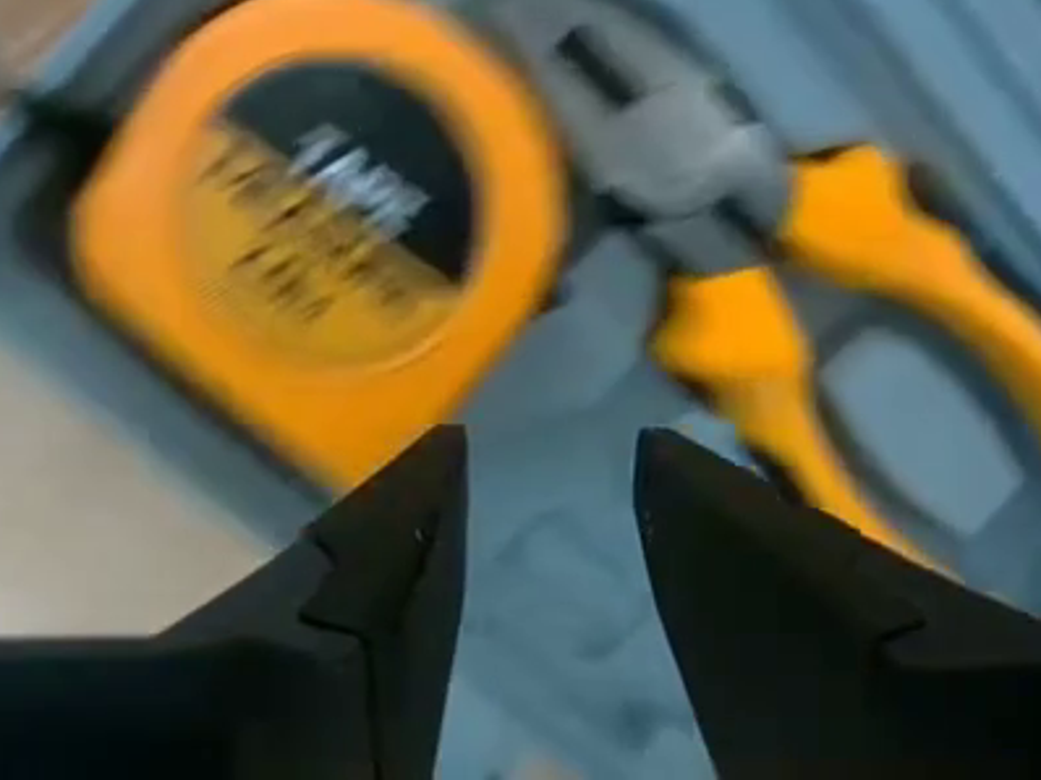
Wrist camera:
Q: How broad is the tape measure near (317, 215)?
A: A gripper closing on the tape measure near (317, 215) needs an opening of about 6 centimetres.
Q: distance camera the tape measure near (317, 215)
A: The tape measure near (317, 215) lies at roughly 11 centimetres from the camera.
